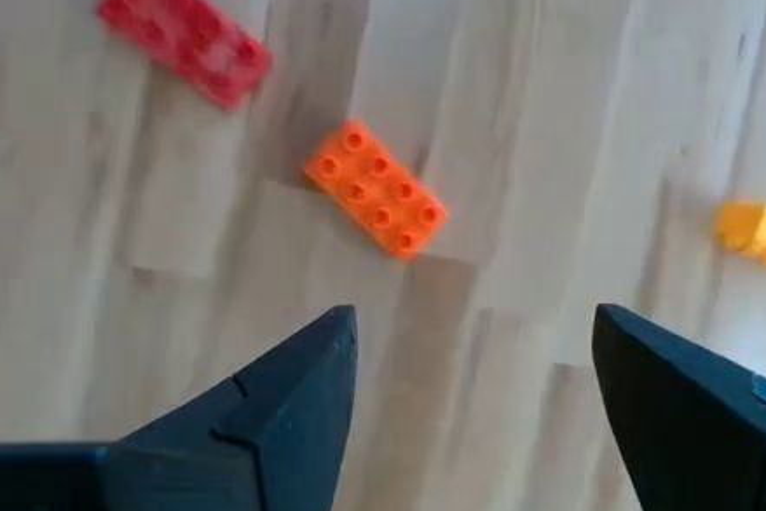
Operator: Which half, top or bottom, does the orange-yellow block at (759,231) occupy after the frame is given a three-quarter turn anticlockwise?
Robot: bottom
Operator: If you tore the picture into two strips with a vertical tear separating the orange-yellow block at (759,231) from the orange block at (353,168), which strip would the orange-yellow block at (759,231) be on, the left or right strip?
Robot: right
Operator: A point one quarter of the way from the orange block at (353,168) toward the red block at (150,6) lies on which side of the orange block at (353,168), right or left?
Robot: left
